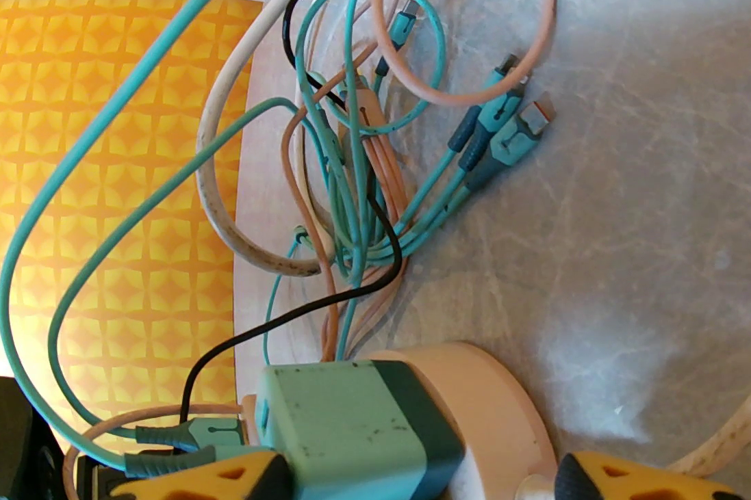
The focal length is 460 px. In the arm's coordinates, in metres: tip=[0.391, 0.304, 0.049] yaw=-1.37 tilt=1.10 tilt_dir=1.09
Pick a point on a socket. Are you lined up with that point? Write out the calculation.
Socket: pixel (482, 401)
Going straight down, the gripper lands at: (565, 420)
Error right in the picture ≈ -0.015 m
Error up in the picture ≈ 0.007 m
Picture right, in the arm's axes = (cos(yaw), sin(yaw)) = (cos(-1.37), sin(-1.37)) = (0.199, -0.980)
Picture up, in the arm's axes = (-sin(yaw), cos(yaw)) = (0.980, 0.199)
Move = error right × picture right + error up × picture up = -0.015 × (0.199, -0.980) + 0.007 × (0.980, 0.199) = (0.004, 0.016) m
New position = tip + move = (0.391, 0.304) + (0.004, 0.016) = (0.395, 0.320) m
Length of the move = √(0.004² + 0.016²) = 0.016 m
Lined up (within 0.02 m)? 0.016 < 0.02, so yes
